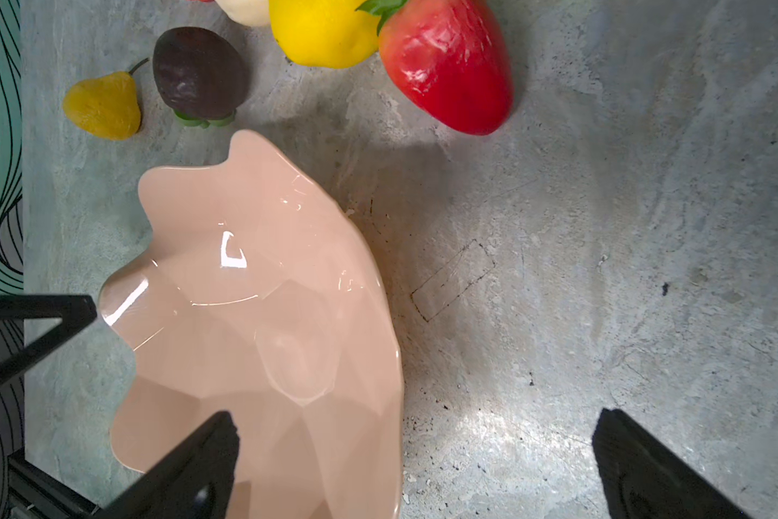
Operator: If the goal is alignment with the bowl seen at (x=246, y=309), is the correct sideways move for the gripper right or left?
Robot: left
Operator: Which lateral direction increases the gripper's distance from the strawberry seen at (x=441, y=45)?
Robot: left
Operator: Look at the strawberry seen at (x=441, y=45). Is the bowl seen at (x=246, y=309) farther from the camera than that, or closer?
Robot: farther
